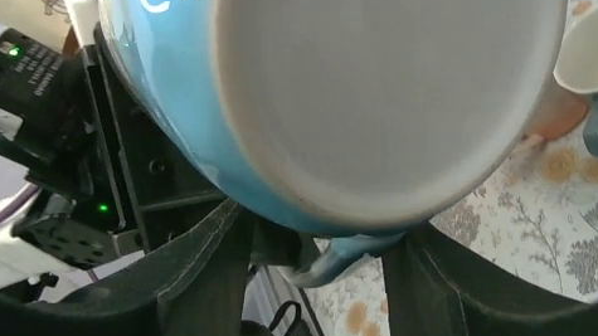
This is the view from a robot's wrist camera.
The light-blue mug seen at <332, 5> is located 77 mm from the end effector's fingertips.
